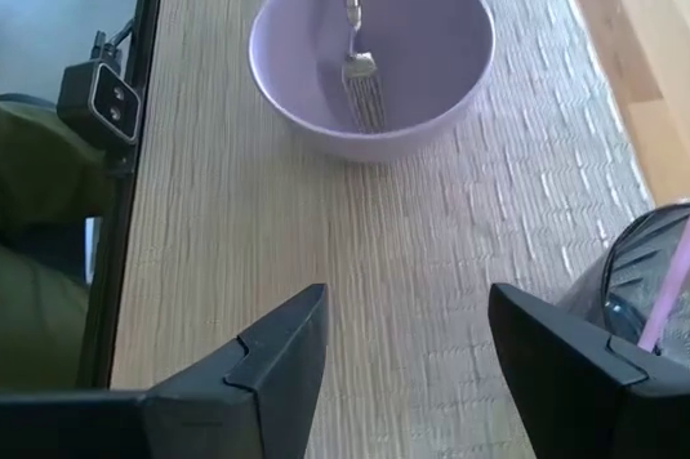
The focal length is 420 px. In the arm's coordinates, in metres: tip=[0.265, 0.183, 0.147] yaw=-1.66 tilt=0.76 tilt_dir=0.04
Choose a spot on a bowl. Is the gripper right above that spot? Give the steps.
Bowl: at (427, 75)
Where the gripper would land: (421, 357)
Gap right in the image ~ 0.013 m
Gap up in the image ~ 0.188 m
Image right, in the arm's axes = (cos(yaw), sin(yaw)) = (cos(-1.66), sin(-1.66)) = (-0.089, -0.996)
Image up, in the arm's axes = (-sin(yaw), cos(yaw)) = (0.996, -0.089)
Move = gap right * image right + gap up * image up = 0.013 * (-0.089, -0.996) + 0.188 * (0.996, -0.089) = (0.186, -0.030) m
New position = tip + move = (0.265, 0.183) + (0.186, -0.030) = (0.451, 0.153) m
Distance to move = sqrt(0.186**2 + (-0.030)**2) = 0.188 m
Lined up (within 0.02 m)? 0.188 >= 0.02, so no
